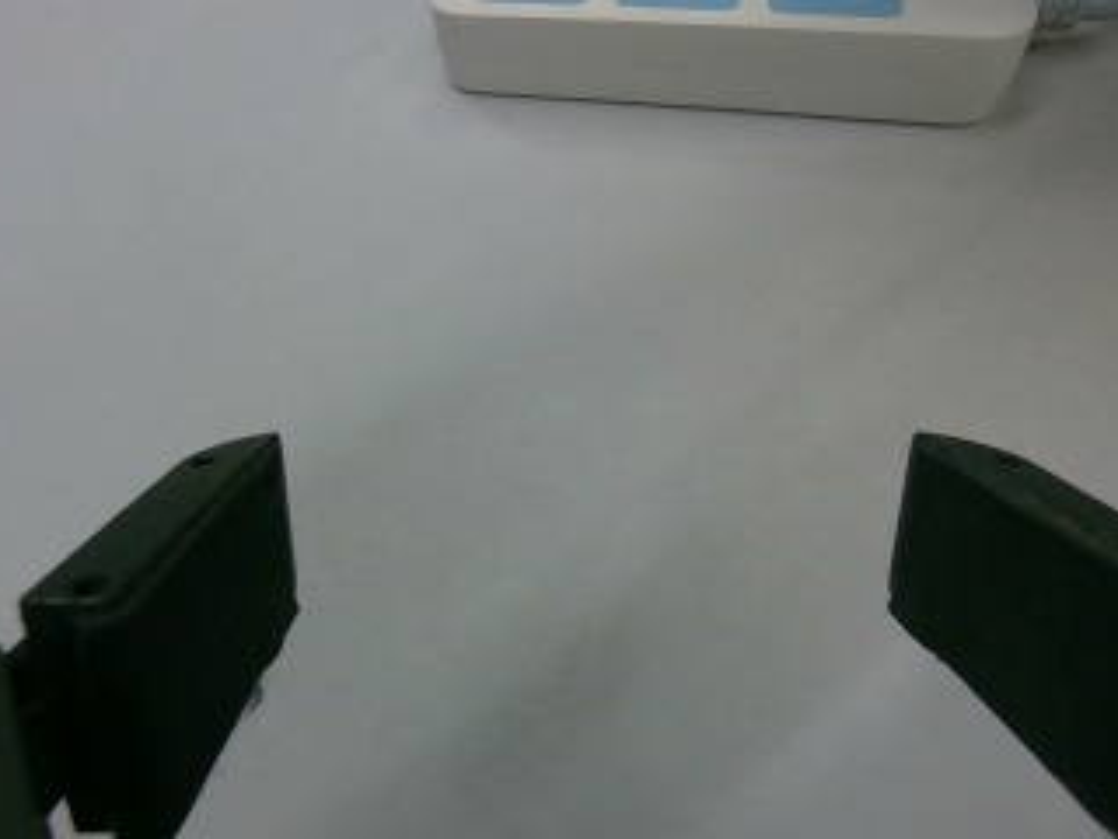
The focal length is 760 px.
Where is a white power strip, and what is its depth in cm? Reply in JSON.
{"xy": [871, 61], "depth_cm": 20.5}
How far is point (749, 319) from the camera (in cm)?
19.1
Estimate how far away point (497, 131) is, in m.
0.238
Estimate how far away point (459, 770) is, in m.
0.144
